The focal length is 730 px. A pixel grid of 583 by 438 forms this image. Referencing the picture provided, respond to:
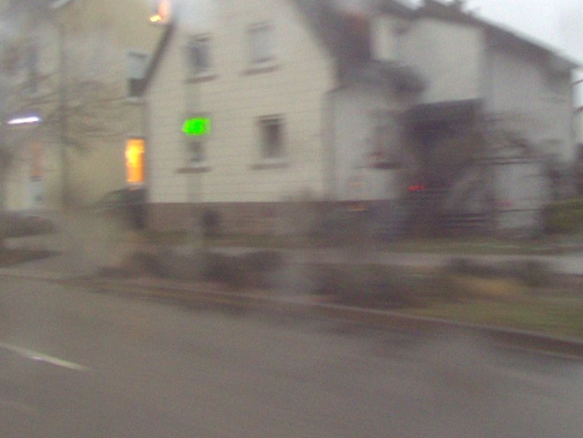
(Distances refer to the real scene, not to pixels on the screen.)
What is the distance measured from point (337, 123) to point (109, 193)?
13.1m

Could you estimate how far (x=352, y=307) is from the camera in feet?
32.0

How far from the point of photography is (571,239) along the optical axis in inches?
659

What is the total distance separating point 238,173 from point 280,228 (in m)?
2.29

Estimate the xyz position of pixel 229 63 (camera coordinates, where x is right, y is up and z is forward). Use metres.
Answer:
(-1.90, 4.71, 22.77)

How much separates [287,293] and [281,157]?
1186cm

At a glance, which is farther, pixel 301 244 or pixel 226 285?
pixel 301 244

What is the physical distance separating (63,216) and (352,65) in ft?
45.1

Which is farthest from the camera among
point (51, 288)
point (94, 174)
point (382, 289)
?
point (94, 174)

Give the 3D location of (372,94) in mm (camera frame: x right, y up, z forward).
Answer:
(2441, 3608, 21756)

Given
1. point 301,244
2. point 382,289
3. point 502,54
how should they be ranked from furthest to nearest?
point 502,54 > point 301,244 > point 382,289

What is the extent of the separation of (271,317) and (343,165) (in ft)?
35.7

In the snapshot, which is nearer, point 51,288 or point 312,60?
point 51,288

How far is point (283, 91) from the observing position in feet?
70.3

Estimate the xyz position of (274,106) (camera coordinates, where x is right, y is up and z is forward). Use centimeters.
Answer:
(-46, 322, 2166)

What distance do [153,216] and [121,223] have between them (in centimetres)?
346

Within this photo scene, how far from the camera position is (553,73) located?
30.3m

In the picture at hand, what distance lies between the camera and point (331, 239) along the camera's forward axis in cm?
1834

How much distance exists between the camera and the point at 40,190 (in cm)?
3000

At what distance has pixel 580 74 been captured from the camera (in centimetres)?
3157

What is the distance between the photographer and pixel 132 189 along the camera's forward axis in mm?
32024

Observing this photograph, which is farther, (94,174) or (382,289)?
(94,174)

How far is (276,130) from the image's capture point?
21957 mm
